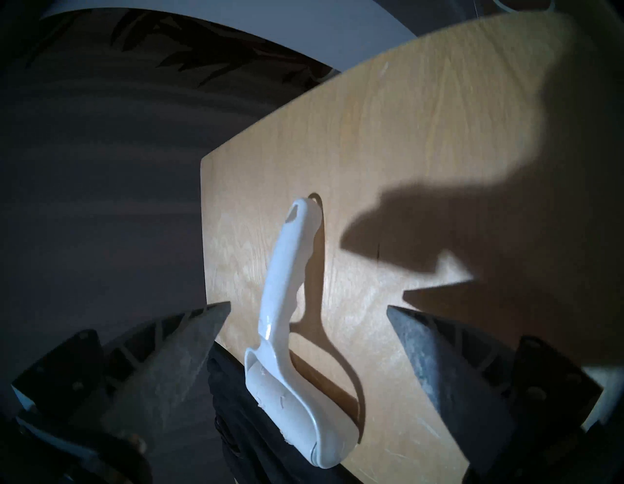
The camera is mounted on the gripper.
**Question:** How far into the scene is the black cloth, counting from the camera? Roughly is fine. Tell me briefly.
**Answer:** Roughly 31 centimetres.

